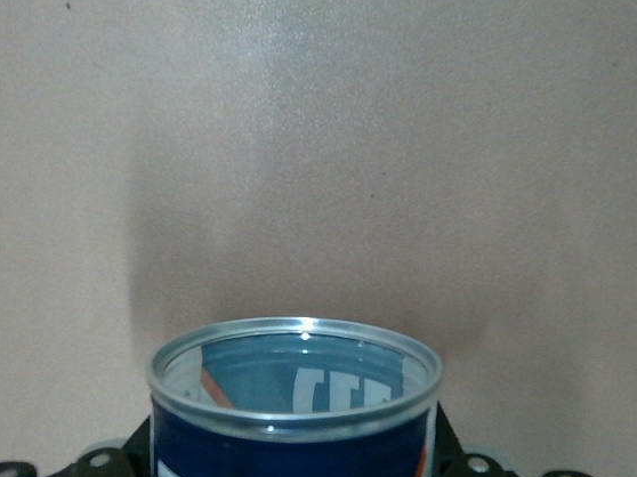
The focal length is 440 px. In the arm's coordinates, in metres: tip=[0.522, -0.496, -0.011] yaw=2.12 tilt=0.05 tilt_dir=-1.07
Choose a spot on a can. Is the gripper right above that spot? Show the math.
Can: pixel (292, 421)
Spot straight below the gripper: (302, 425)
Gap right in the image: about 0.008 m (measured in the arm's xy plane; from this camera angle, the point appears left of the landing spot)
Gap up in the image: about 0.037 m
Image right, in the arm's axes = (cos(yaw), sin(yaw)) = (cos(2.12), sin(2.12)) = (-0.522, 0.853)
Image up, in the arm's axes = (-sin(yaw), cos(yaw)) = (-0.853, -0.522)
Move = gap right * image right + gap up * image up = 0.008 * (-0.522, 0.853) + 0.037 * (-0.853, -0.522) = (-0.036, -0.012) m
Target = tip + move = (0.522, -0.496) + (-0.036, -0.012) = (0.486, -0.508) m
Distance to move = sqrt((-0.036)^2 + (-0.012)^2) = 0.038 m
Lined up (within 0.02 m)? 0.038 >= 0.02, so no
